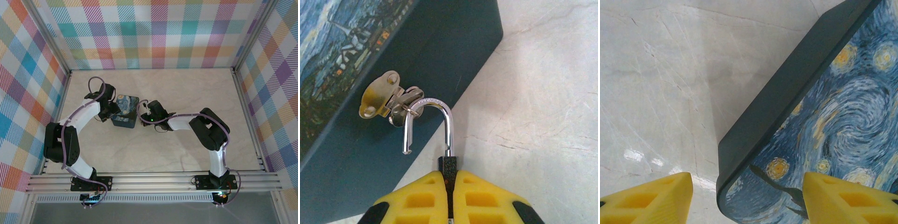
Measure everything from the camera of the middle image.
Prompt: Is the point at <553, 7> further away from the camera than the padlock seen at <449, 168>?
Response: yes

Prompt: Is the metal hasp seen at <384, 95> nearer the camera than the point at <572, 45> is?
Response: yes

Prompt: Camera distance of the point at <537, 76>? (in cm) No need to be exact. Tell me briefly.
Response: The depth of the point at <537, 76> is 11 cm.

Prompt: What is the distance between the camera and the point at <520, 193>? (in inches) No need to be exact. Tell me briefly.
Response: The z-distance from the camera to the point at <520, 193> is 4 in.

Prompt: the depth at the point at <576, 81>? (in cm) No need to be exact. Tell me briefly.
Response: The depth of the point at <576, 81> is 11 cm.

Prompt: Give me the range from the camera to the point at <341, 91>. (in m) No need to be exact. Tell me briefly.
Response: The point at <341, 91> lies at roughly 0.07 m from the camera.

